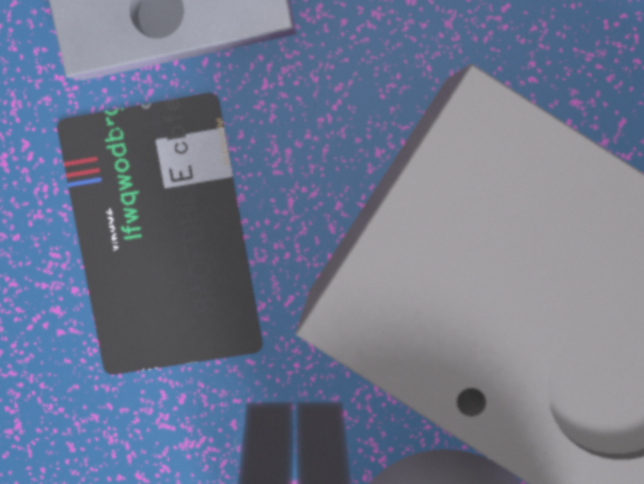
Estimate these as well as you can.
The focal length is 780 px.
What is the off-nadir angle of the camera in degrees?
9
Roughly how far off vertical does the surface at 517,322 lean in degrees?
90
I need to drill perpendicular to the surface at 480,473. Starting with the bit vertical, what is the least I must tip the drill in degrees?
84
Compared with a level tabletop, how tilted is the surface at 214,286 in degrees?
0
